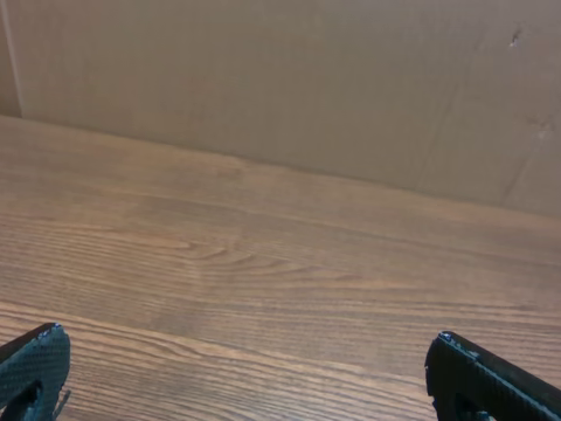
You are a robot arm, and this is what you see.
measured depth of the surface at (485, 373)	0.077 m
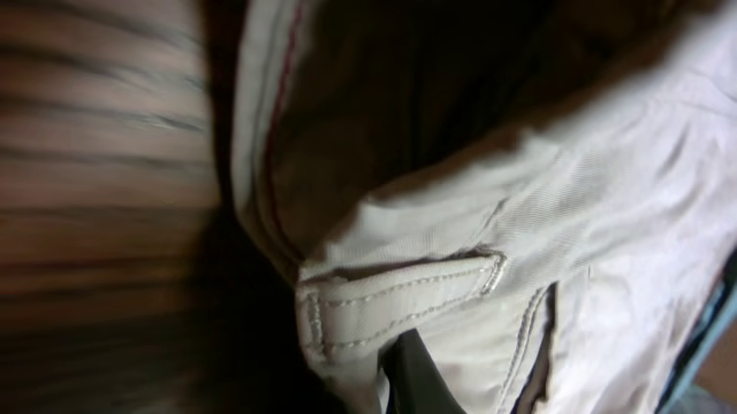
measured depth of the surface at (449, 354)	0.138 m
